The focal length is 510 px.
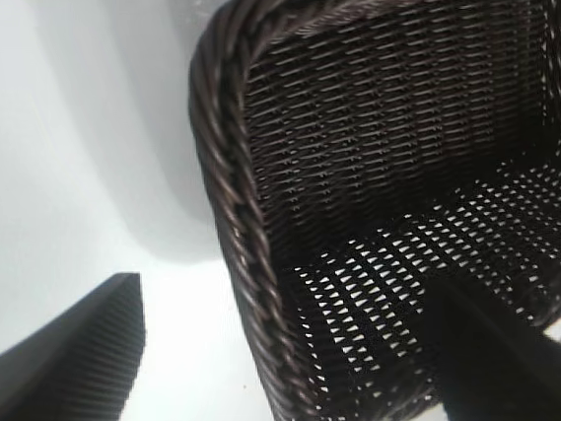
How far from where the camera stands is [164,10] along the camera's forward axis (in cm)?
21.3

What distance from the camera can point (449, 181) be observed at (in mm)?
304

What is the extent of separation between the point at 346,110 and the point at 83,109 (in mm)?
126

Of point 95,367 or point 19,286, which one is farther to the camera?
point 19,286

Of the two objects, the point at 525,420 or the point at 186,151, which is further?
the point at 186,151

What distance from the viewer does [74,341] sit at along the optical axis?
81 millimetres

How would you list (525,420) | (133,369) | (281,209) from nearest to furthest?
(525,420) < (133,369) < (281,209)

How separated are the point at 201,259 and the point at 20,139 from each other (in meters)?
0.100

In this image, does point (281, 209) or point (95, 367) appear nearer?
point (95, 367)

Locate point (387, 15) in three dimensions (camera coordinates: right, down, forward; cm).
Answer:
(5.4, -9.8, 25.1)

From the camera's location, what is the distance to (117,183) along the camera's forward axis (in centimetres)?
23.1

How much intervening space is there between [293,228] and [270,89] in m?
0.075

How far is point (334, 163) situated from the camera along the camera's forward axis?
268mm

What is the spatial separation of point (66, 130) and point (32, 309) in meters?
0.083

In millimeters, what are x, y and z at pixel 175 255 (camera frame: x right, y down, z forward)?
(-52, 22, 255)

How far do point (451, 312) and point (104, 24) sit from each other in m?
0.174

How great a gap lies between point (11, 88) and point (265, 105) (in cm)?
10.7

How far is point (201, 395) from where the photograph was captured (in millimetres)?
291

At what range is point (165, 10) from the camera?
0.213 m

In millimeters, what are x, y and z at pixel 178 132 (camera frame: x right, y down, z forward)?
(-47, -36, 235)

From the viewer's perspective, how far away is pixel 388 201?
0.291 meters

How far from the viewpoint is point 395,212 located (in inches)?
11.62

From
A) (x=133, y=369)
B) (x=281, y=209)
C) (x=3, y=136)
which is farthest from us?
(x=281, y=209)
